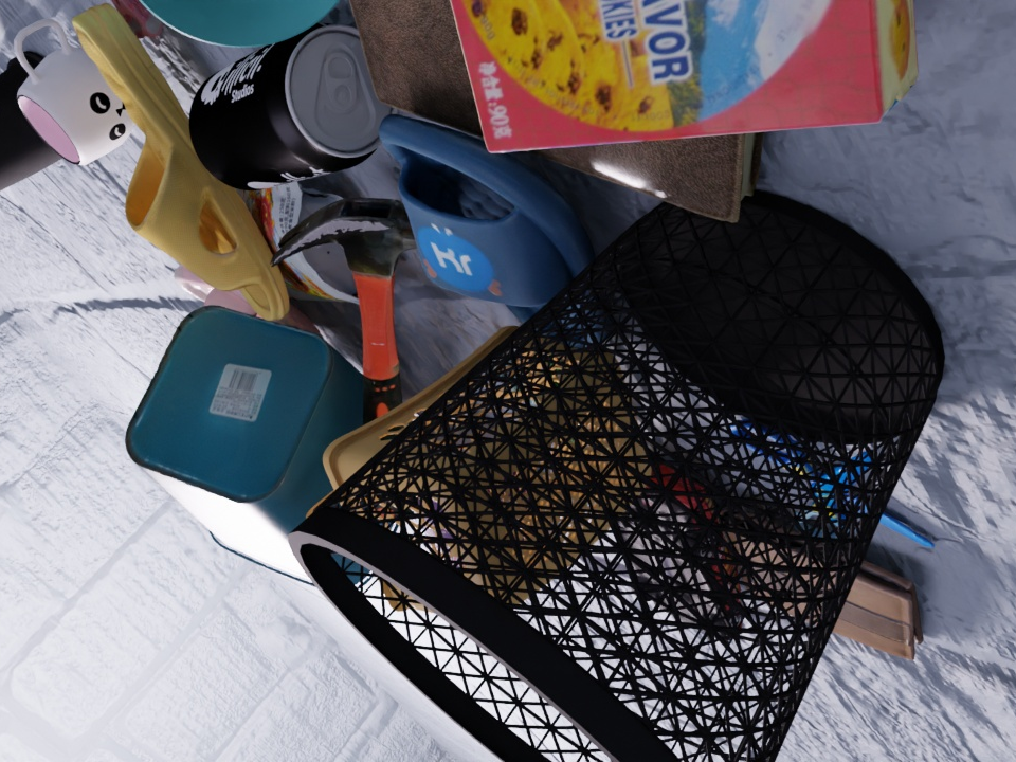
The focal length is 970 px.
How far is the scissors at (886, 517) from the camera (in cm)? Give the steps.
Edges: (745, 429), (931, 548)
Real size across the line of sight ≈ 12.8 cm
Apparent size = √((931 - 745)² + (548 - 429)²) = 221 px
Distance from the camera = focal length · real size / apparent size = 970 · 12.8 / 221 = 56.2 cm
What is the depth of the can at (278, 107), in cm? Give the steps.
Edges: (194, 149), (371, 79)
Real size across the line of sight ≈ 11.4 cm
Apparent size = √((371 - 194)² + (149 - 79)²) = 190 px
Distance from the camera = focal length · real size / apparent size = 970 · 11.4 / 190 = 58.2 cm
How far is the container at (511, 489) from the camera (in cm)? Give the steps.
Edges: (422, 548), (615, 357)
Real size across the line of sight ≈ 17.8 cm
Apparent size = √((615 - 422)² + (548 - 357)²) = 272 px
Distance from the camera = focal length · real size / apparent size = 970 · 17.8 / 272 = 63.5 cm
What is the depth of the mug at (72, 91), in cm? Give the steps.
Edges: (18, 32), (105, 155)
Real size across the line of sight ≈ 12.5 cm
Apparent size = √((105 - 18)² + (155 - 32)²) = 151 px
Distance from the camera = focal length · real size / apparent size = 970 · 12.5 / 151 = 80.3 cm
